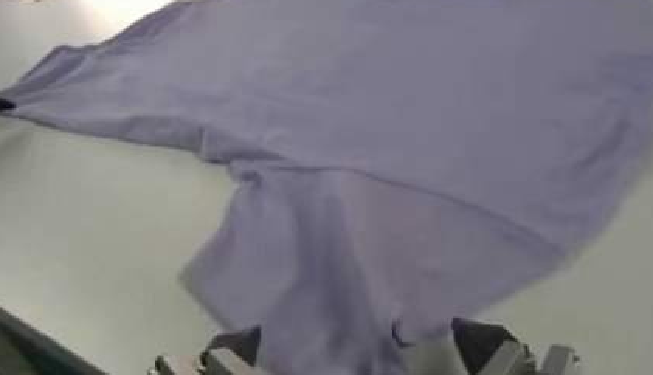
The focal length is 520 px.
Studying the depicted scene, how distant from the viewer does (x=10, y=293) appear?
288 mm

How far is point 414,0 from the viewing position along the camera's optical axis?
1.957 ft

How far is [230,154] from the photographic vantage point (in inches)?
14.64

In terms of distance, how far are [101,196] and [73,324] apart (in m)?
0.117

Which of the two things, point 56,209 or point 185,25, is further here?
point 185,25

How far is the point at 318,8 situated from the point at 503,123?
329 mm

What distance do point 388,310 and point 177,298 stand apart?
0.372 feet

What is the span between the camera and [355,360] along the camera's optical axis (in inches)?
8.71

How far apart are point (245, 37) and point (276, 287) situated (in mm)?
383

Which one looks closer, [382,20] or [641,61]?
[641,61]

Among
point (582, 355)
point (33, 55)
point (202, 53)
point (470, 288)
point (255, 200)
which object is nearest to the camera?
point (582, 355)

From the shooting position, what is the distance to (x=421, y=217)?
0.961 feet

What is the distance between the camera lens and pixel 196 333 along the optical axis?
0.249m

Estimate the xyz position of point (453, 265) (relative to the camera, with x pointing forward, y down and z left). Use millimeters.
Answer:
(263, 41, -66)

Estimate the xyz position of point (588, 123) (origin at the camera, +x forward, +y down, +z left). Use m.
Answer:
(0.356, -0.045, -0.184)

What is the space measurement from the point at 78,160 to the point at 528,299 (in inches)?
13.30

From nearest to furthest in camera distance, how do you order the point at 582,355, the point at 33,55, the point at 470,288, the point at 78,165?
the point at 582,355, the point at 470,288, the point at 78,165, the point at 33,55

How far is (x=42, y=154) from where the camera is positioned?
42.0cm

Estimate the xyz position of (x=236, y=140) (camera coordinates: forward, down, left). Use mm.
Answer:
(381, -34, 65)

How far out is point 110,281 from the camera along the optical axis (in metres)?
0.288

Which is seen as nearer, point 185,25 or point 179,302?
point 179,302

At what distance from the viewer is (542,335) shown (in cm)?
22.7

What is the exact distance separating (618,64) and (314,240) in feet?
1.001
